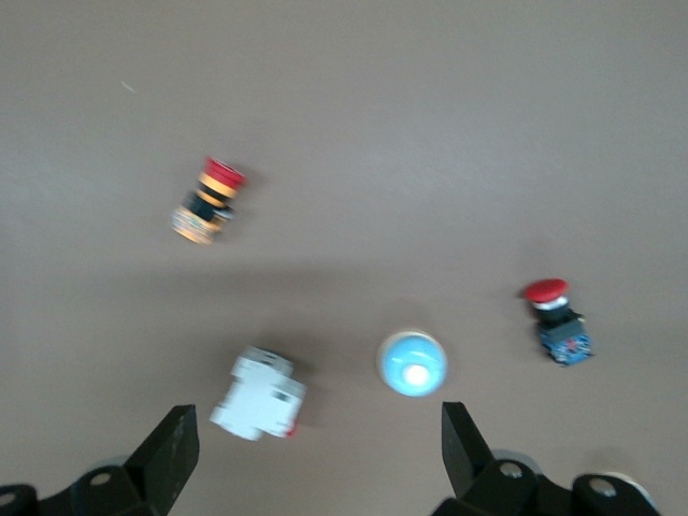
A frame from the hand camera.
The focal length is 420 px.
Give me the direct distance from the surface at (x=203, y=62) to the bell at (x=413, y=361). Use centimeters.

Roughly 35cm

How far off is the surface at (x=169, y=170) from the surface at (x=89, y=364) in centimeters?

Roughly 22cm

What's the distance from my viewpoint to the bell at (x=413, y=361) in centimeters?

Roughly 38cm

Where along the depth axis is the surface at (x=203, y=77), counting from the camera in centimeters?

Roughly 40cm

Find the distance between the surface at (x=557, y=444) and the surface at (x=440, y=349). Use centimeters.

Roughly 16cm

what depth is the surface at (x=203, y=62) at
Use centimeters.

Roughly 40cm

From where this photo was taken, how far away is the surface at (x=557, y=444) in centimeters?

Roughly 43cm

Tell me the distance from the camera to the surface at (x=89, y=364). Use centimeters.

Roughly 44cm

